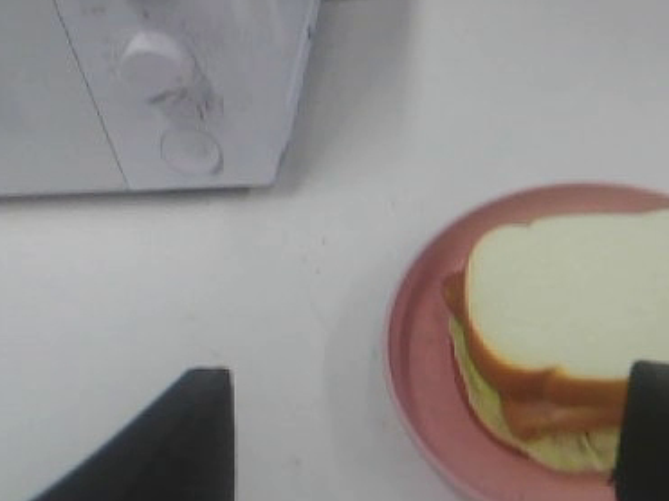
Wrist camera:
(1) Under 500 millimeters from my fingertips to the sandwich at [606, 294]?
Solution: Yep.
